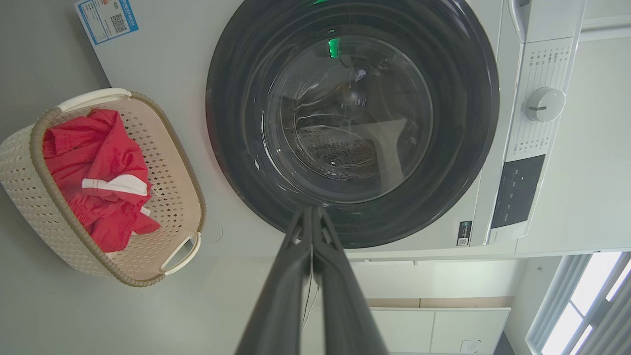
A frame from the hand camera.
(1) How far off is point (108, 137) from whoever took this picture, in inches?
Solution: Approx. 13.2 inches.
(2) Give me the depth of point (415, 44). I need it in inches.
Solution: Approx. 13.1 inches.
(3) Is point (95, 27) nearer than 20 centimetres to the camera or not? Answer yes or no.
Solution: No.
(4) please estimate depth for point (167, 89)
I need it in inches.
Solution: Approx. 15.6 inches.
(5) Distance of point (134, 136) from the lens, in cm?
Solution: Approx. 39.4 centimetres.
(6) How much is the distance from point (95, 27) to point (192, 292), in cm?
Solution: Approx. 62.1 centimetres.
